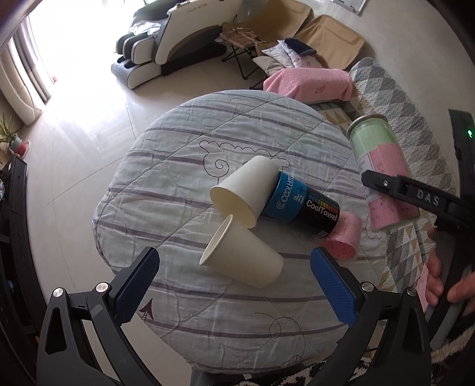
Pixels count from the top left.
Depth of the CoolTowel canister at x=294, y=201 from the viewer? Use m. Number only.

0.228

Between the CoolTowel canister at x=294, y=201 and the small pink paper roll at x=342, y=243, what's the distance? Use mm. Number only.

97

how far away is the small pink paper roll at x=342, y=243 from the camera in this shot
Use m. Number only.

0.221

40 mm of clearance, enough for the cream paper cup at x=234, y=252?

No

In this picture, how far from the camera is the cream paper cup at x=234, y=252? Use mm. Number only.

189

